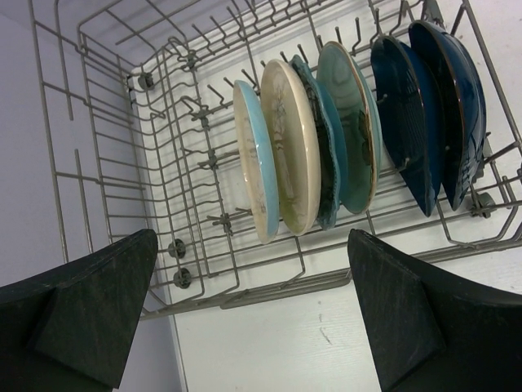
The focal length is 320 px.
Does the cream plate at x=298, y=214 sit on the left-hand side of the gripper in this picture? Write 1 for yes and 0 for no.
0

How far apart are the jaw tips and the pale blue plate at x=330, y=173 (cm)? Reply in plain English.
Distance from the fingertips to the pale blue plate at x=330, y=173: 18.1 centimeters.

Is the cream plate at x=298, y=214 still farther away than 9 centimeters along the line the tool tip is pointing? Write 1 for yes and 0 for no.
1

